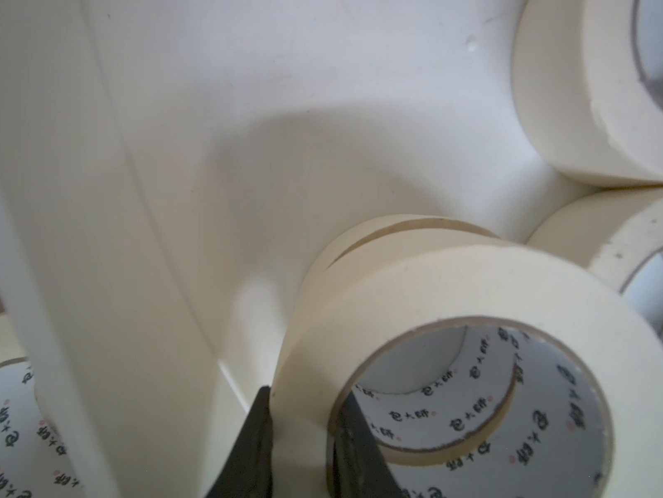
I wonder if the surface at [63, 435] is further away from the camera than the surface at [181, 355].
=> no
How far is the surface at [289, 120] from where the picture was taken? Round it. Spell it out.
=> fourteen centimetres
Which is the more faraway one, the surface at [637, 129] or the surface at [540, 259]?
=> the surface at [637, 129]
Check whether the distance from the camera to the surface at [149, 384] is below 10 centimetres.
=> yes
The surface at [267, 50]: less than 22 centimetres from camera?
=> yes
